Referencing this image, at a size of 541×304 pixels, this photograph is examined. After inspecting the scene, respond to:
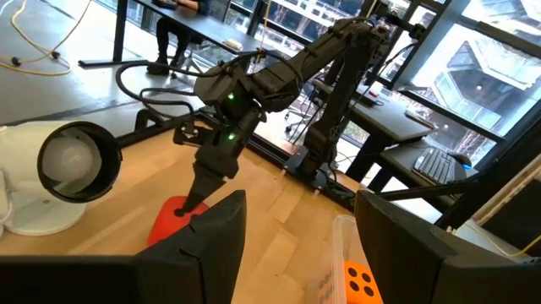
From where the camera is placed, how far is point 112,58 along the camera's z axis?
3.486 m

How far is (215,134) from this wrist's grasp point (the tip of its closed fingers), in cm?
34.3

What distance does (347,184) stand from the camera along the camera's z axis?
0.914 metres

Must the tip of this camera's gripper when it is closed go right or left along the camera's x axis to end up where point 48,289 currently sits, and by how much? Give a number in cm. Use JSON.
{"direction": "left", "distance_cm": 4.1}

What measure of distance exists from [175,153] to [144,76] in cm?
314.5

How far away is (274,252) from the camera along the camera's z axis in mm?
561

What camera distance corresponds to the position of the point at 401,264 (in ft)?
0.241

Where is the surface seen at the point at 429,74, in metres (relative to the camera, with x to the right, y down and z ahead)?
(1.838, -0.950, 3.183)

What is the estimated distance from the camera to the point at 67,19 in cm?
388.1

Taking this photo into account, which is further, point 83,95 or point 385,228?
point 83,95

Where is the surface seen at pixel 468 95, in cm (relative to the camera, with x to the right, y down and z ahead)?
(226.6, -69.3, 313.8)

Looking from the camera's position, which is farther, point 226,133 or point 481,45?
point 481,45

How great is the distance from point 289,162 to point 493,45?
3283 mm

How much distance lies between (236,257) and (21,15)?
493.1 cm

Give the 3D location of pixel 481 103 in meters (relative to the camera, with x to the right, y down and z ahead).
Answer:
(2.402, -0.602, 3.121)

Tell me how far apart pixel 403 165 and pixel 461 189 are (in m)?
0.553

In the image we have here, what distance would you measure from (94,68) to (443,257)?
389.9 cm

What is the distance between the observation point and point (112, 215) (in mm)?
496

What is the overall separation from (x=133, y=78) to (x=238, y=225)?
3.663 meters

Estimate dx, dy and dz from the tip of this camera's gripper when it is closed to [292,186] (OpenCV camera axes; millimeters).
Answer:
(44, 69, 683)

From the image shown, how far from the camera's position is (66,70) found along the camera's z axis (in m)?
2.894

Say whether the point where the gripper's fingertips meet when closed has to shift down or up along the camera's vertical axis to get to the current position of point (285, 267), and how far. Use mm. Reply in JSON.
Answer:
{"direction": "down", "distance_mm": 202}

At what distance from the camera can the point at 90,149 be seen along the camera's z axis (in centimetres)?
40.3

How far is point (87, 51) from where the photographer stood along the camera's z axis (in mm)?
3363

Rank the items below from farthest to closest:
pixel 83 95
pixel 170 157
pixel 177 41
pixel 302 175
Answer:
pixel 177 41
pixel 83 95
pixel 302 175
pixel 170 157

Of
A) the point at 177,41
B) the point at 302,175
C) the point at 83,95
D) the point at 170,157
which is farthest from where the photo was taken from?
the point at 177,41

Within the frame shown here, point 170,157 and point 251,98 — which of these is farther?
point 170,157
